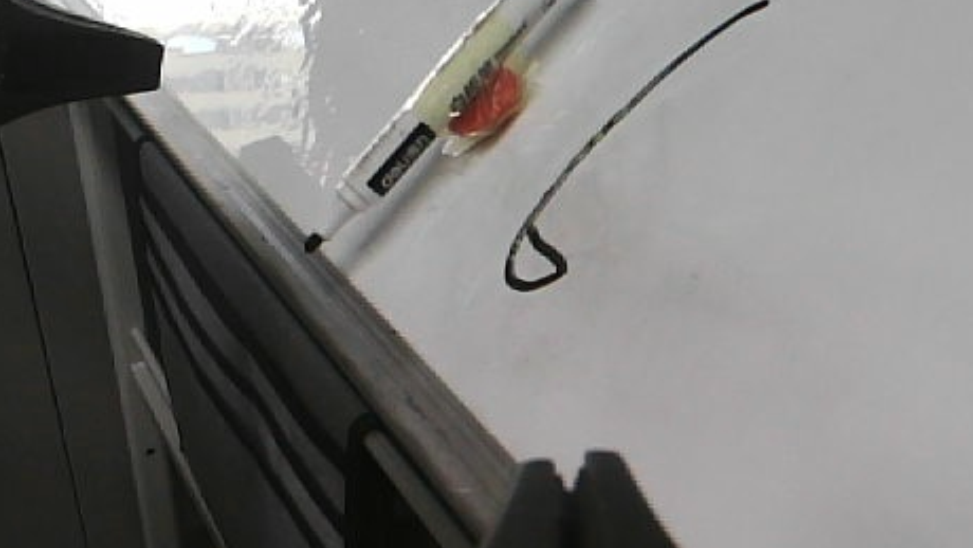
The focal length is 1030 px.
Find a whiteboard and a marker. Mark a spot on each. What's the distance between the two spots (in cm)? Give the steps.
Whiteboard: at (893, 314), depth: about 24.6 cm
Marker: at (447, 98), depth: about 35.7 cm
Difference in the image plane: about 13.7 cm
Depth difference = 35.7 - 24.6 = 11.1 cm
Distance = sqrt(difference in the image plane^2 + depth difference^2) = sqrt(13.7^2 + 11.1^2) = 17.6 cm
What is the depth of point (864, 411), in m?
0.238
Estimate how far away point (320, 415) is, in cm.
44.4
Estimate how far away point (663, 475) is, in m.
0.259
